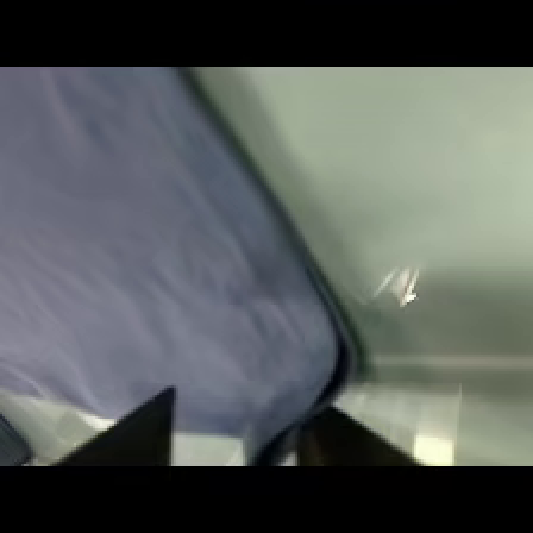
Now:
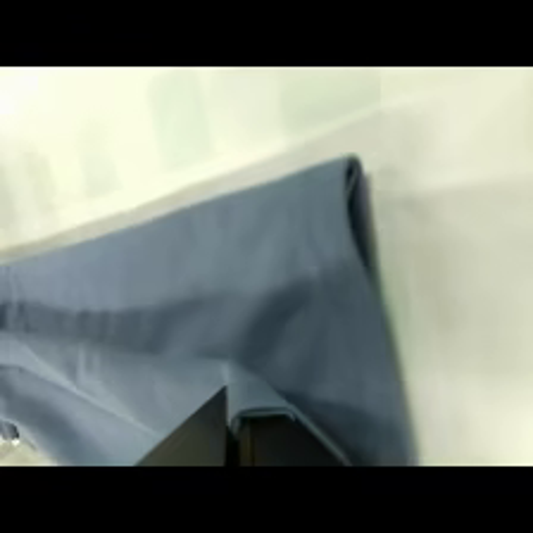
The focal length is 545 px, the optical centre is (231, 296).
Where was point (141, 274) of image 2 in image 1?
out of view
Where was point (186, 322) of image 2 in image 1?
out of view
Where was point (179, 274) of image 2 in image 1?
out of view
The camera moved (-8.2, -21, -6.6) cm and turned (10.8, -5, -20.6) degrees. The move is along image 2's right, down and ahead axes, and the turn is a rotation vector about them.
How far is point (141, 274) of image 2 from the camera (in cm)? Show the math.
In image 1: out of view, so can't triangulate
Depth ~ 27.0 cm
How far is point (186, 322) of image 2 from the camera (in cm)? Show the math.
In image 1: out of view, so can't triangulate
Depth ~ 24.9 cm
